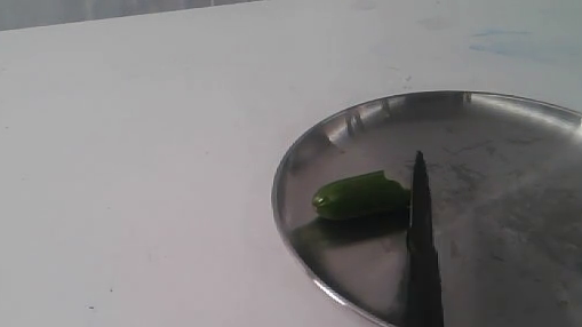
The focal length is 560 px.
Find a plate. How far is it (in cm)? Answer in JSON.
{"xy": [521, 169], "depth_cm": 38.6}
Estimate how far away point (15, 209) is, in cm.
38.7
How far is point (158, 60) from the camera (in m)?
0.580
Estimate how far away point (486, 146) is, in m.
0.408
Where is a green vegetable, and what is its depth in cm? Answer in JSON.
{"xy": [369, 193], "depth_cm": 34.6}
